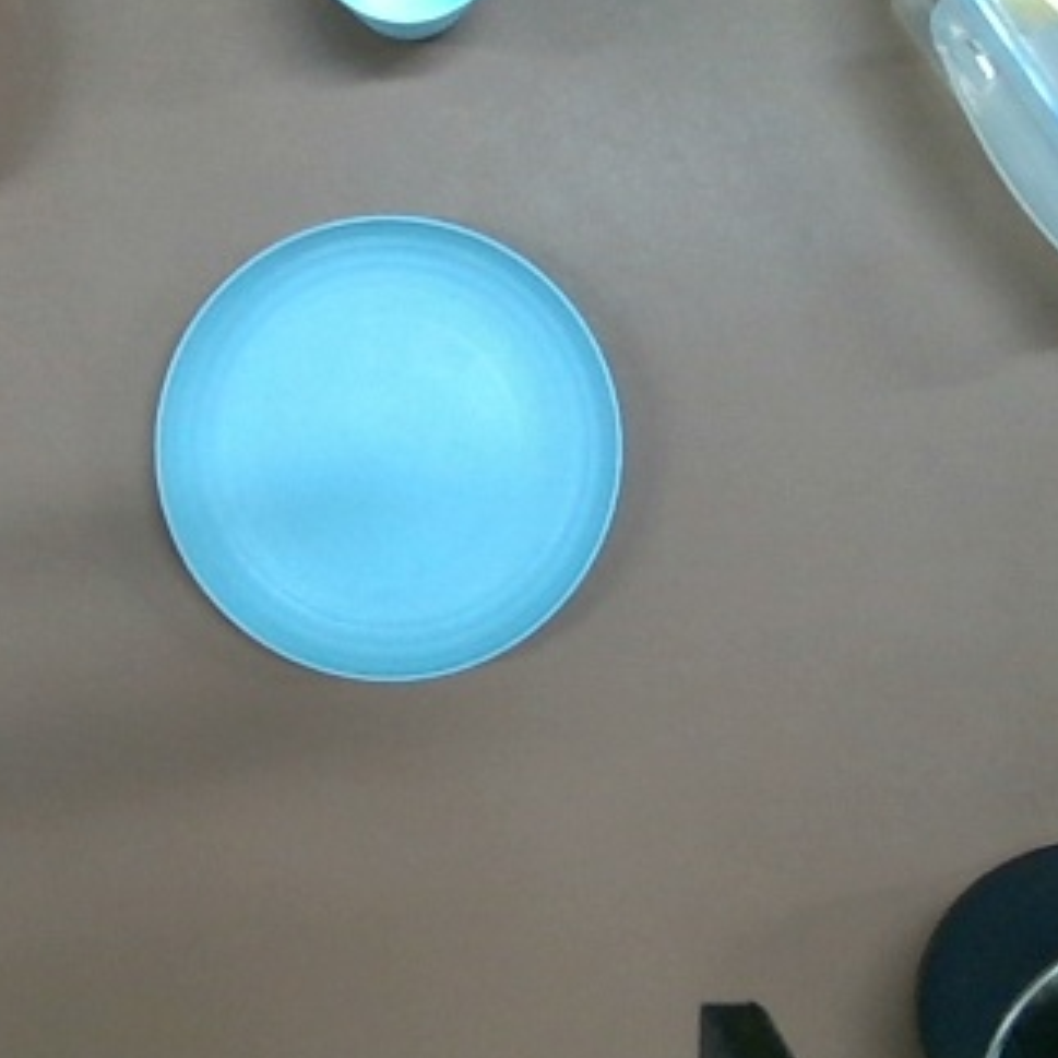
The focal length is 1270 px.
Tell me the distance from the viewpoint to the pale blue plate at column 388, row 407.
55.8 centimeters.
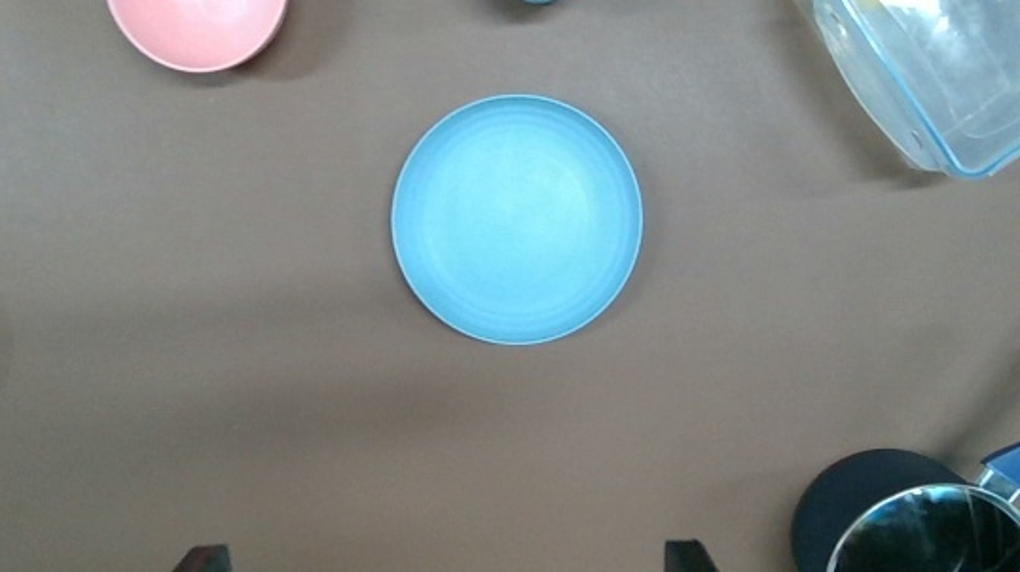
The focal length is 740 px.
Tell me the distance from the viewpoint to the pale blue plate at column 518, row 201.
60.2 centimeters.
